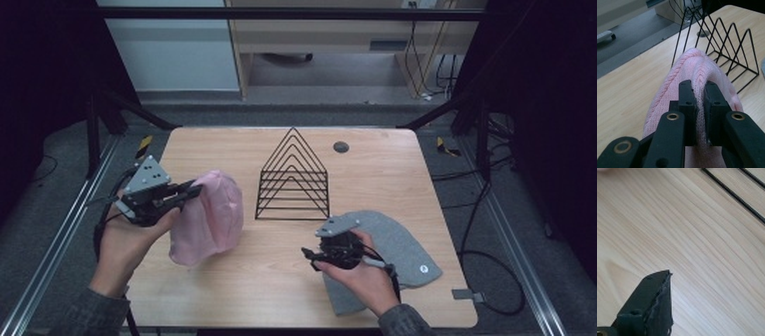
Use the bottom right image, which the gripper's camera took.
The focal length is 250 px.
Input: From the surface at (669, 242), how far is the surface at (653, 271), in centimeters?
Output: 3.0 centimeters
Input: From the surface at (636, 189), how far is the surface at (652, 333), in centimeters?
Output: 19.9 centimeters
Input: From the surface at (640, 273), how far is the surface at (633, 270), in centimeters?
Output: 0.7 centimeters
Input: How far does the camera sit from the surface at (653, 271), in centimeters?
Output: 19.9 centimeters
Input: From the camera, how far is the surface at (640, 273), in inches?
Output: 7.8 inches
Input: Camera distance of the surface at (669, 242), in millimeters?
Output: 214 millimeters
